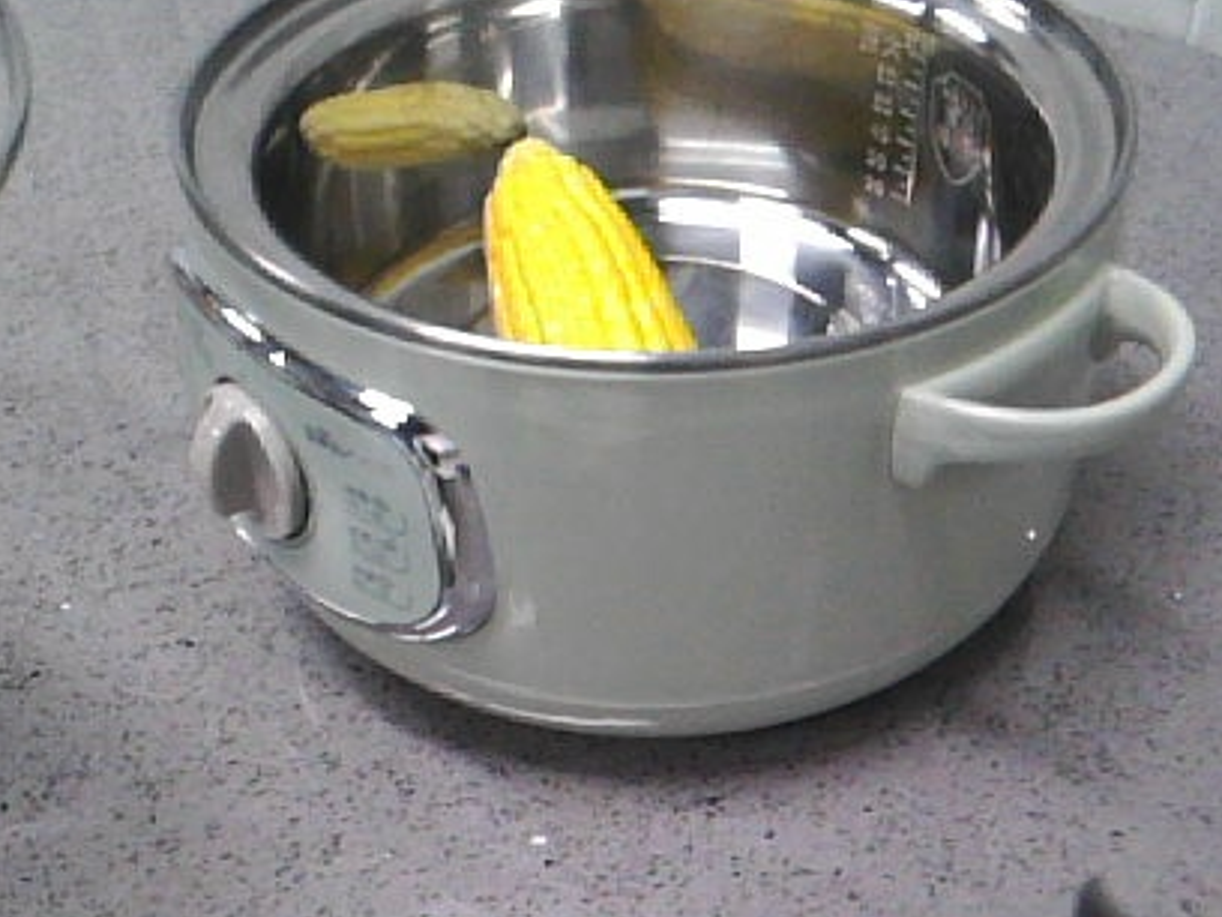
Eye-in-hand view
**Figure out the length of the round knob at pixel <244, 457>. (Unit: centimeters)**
Around 3.8 centimeters

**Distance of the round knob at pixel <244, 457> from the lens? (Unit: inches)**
Around 13.6 inches

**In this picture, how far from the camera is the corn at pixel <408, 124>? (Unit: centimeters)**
Around 43.9 centimeters

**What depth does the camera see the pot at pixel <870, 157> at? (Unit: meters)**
Around 0.452 meters

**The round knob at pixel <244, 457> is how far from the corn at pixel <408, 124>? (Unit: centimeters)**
Around 14.7 centimeters

